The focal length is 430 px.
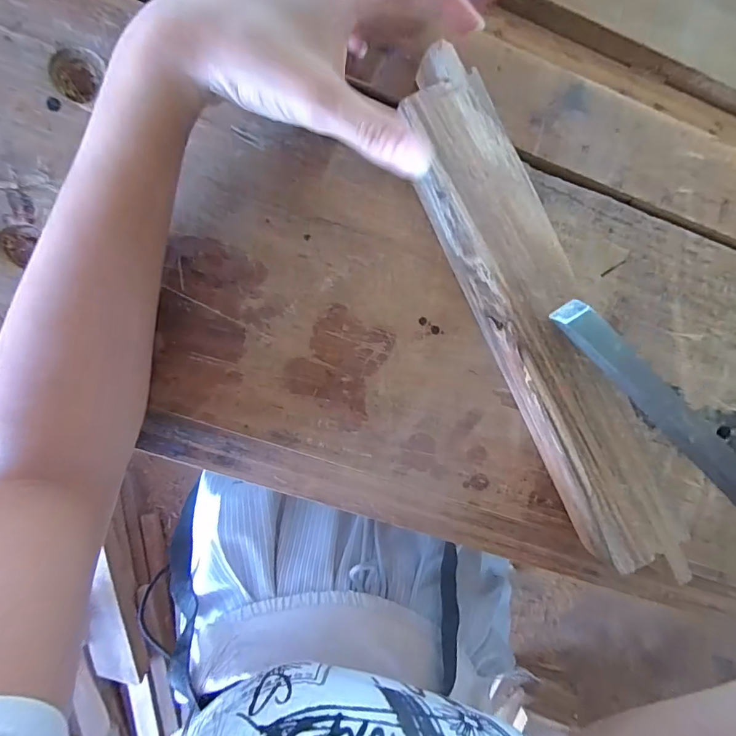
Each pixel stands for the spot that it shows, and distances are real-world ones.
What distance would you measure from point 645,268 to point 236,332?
25.1 cm

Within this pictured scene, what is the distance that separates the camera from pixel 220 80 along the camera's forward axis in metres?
0.167

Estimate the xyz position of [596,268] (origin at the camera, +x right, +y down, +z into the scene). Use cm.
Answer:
(14.1, -6.1, 26.4)

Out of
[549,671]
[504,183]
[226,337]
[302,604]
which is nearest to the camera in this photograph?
[504,183]

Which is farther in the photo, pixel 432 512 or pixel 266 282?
pixel 432 512

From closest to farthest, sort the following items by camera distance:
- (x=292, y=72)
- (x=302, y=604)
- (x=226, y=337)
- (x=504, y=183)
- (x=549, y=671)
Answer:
(x=292, y=72), (x=504, y=183), (x=226, y=337), (x=302, y=604), (x=549, y=671)

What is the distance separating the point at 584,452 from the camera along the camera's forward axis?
23.2 centimetres

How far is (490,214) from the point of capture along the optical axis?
0.219m

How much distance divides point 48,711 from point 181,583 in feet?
0.846

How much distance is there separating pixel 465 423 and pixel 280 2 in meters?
0.218

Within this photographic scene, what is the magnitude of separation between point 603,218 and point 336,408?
0.199 metres

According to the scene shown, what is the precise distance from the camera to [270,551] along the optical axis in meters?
0.385

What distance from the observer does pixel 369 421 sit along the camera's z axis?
254 mm

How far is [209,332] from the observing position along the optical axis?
0.241m

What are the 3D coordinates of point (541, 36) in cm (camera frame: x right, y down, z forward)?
(10.8, -20.7, 26.8)

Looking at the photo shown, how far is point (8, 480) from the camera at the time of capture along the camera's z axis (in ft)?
0.589

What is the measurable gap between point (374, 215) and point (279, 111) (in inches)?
3.32

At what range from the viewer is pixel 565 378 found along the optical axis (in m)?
0.229

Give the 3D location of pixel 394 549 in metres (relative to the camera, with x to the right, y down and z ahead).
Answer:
(0.025, 0.176, 0.417)

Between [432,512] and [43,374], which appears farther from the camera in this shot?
[432,512]

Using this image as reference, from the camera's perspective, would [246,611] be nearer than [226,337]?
No

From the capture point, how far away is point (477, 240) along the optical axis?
0.719 ft

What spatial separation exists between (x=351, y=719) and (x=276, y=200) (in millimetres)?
271
